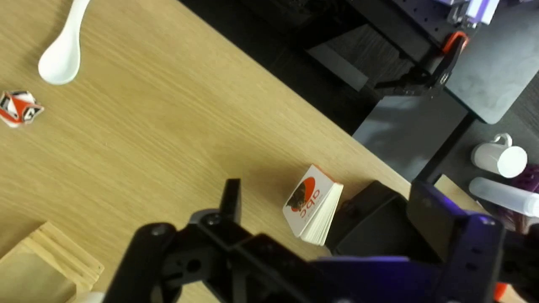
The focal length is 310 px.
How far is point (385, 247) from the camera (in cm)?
54.9
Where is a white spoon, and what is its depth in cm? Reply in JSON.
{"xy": [59, 65], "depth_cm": 41.3}
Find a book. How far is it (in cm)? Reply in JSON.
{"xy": [309, 208], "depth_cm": 42.1}
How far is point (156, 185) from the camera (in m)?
0.470
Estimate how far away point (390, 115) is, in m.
1.183
